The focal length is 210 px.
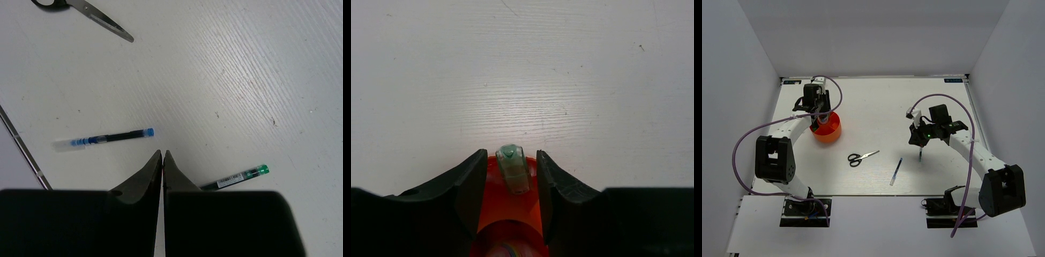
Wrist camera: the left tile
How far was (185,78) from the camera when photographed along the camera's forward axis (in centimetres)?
24.4

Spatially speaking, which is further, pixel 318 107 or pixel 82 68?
pixel 82 68

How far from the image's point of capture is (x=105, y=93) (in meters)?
0.265

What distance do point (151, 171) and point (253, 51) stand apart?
19.2 cm

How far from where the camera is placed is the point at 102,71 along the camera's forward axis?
0.263 metres

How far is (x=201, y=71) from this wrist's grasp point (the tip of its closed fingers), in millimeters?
131

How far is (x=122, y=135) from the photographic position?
0.856ft

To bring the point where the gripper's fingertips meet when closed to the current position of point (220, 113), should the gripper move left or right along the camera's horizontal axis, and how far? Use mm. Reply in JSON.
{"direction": "right", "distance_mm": 62}

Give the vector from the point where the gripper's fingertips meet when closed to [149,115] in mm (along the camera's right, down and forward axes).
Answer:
(-20, -36, 107)

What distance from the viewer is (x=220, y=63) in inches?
9.25

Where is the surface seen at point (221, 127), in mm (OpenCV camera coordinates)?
(57, -5, 242)

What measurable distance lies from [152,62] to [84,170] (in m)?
0.167

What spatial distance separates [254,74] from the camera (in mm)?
229

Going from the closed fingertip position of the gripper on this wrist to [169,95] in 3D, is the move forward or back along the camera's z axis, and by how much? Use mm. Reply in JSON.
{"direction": "forward", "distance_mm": 100}

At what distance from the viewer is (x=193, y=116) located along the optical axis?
0.247 meters

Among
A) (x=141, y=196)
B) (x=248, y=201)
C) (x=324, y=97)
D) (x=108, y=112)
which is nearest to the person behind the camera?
(x=248, y=201)

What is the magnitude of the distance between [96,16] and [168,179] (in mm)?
246

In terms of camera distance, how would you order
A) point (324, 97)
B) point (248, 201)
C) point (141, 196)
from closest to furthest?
point (248, 201), point (141, 196), point (324, 97)

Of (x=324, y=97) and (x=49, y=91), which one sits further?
(x=49, y=91)

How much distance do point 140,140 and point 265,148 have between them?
5.78 inches

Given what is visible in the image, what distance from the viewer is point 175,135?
0.253m

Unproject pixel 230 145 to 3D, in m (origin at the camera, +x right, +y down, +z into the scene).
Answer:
(0.068, 0.016, 0.242)

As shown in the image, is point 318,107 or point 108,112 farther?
point 108,112

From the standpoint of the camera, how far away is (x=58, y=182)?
291 mm

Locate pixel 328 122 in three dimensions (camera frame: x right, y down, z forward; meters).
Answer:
(0.166, -0.010, 0.220)

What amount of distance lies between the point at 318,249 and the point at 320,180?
80 millimetres

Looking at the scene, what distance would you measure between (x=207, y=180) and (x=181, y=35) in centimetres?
17.1
